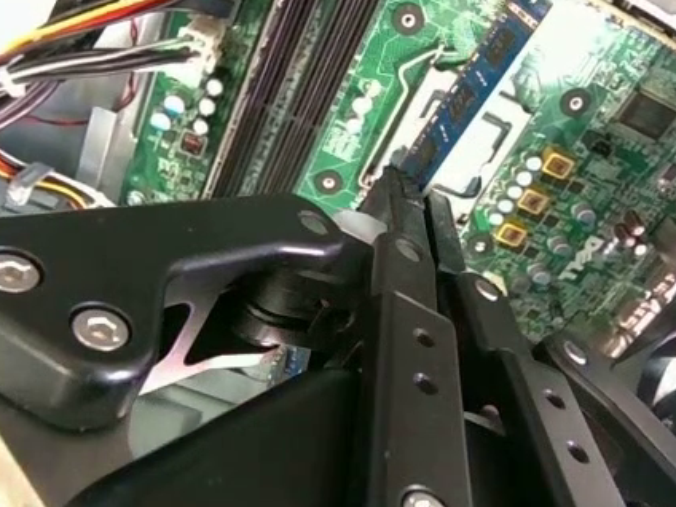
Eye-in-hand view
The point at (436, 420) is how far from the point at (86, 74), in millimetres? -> 169 mm.
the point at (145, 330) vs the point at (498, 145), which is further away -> The point at (498, 145).
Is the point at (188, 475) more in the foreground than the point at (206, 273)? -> Yes.
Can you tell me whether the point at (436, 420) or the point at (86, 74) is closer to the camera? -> The point at (436, 420).
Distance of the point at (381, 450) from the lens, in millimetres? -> 71 mm.
